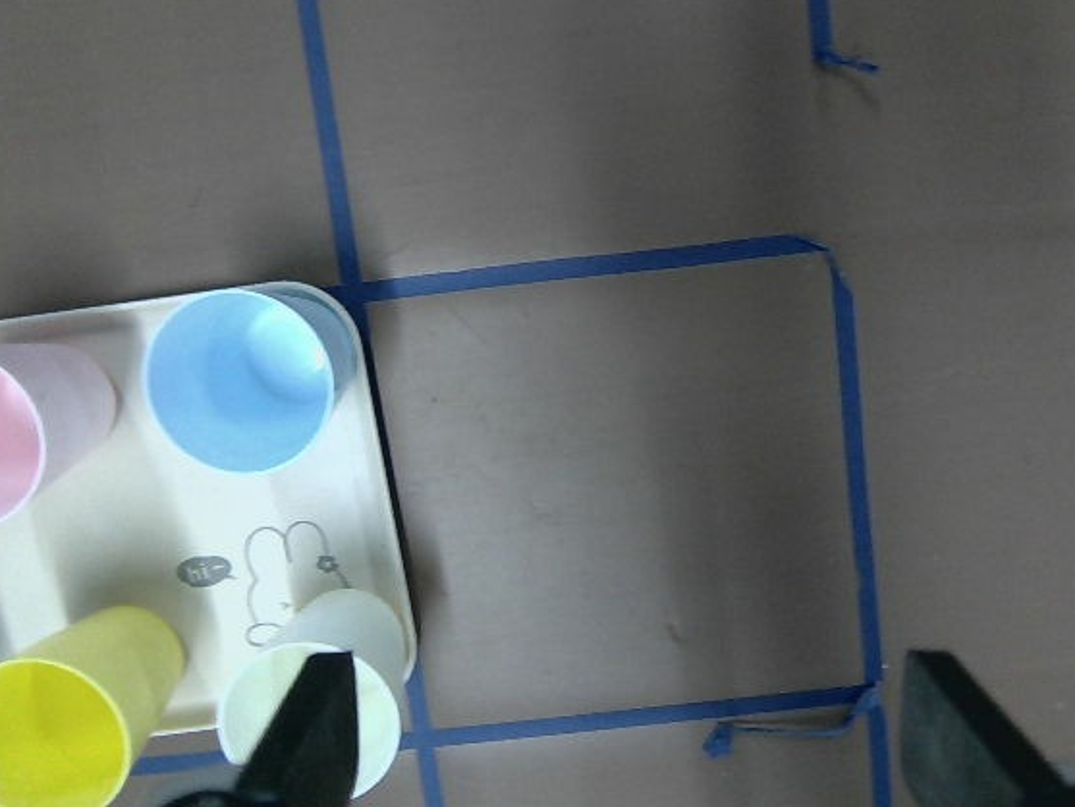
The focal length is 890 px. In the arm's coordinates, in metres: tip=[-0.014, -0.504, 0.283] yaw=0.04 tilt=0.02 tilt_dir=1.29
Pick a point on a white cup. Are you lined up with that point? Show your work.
White cup: at (346, 618)
Spot straight below the gripper: (593, 409)
Offset right in the picture ≈ -0.117 m
Offset up in the picture ≈ -0.088 m
Picture right, in the arm's axes = (cos(yaw), sin(yaw)) = (cos(0.04), sin(0.04)) = (0.999, 0.040)
Picture up, in the arm's axes = (-sin(yaw), cos(yaw)) = (-0.040, 0.999)
Move = offset right × picture right + offset up × picture up = -0.117 × (0.999, 0.040) + (-0.088) × (-0.040, 0.999) = (-0.113, -0.093) m
Goal = tip + move = (-0.014, -0.504) + (-0.113, -0.093) = (-0.127, -0.597) m
Length of the move = √((-0.113)² + (-0.093)²) = 0.146 m
Lined up (within 0.02 m)? 0.146 ≥ 0.02, so no
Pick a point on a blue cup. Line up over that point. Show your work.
Blue cup: at (248, 371)
Spot straight below the gripper: (593, 409)
Offset right in the picture ≈ -0.169 m
Offset up in the picture ≈ 0.024 m
Picture right, in the arm's axes = (cos(yaw), sin(yaw)) = (cos(0.04), sin(0.04)) = (0.999, 0.040)
Picture up, in the arm's axes = (-sin(yaw), cos(yaw)) = (-0.040, 0.999)
Move = offset right × picture right + offset up × picture up = -0.169 × (0.999, 0.040) + 0.024 × (-0.040, 0.999) = (-0.170, 0.017) m
Goal = tip + move = (-0.014, -0.504) + (-0.170, 0.017) = (-0.184, -0.487) m
Length of the move = √((-0.170)² + 0.017²) = 0.171 m
Already lined up (within 0.02 m)? 0.171 ≥ 0.02, so no
